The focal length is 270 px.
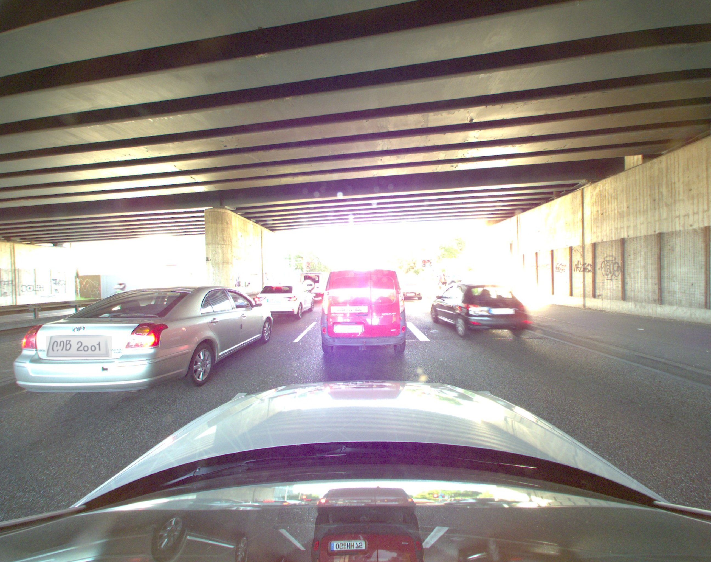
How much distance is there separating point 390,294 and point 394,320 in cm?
52

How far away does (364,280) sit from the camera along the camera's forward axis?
525 cm

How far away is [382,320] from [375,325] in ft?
0.58

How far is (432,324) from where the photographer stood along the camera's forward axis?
883 cm

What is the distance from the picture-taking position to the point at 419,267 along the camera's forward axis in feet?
256

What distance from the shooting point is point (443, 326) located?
27.4 feet

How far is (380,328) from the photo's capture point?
16.9 feet

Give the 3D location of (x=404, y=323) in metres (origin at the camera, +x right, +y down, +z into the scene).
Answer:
(0.87, 0.86, 5.25)

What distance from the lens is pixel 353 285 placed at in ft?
17.1

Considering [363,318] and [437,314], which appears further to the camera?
[437,314]

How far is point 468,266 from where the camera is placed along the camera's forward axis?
6704 cm

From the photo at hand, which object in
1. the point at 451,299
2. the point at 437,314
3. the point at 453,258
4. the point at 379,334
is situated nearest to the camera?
the point at 379,334

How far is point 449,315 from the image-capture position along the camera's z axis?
25.4 feet

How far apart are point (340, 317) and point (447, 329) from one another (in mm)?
4153

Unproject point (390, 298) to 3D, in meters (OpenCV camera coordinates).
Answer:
(0.59, 0.38, 5.21)

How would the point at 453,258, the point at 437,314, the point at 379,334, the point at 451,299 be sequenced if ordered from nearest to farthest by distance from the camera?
the point at 379,334
the point at 451,299
the point at 437,314
the point at 453,258

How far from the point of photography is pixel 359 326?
5.18 meters

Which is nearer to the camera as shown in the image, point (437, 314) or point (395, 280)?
point (395, 280)

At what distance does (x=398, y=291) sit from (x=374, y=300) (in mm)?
517

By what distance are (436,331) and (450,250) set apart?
219 feet

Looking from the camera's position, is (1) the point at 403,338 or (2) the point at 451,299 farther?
(2) the point at 451,299

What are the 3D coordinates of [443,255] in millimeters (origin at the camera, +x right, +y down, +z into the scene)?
(21325, -5934, 67947)

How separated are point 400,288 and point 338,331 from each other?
1.48 meters
